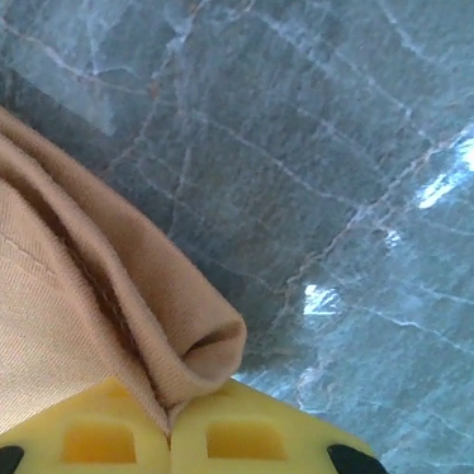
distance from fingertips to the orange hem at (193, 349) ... 0.5 in.
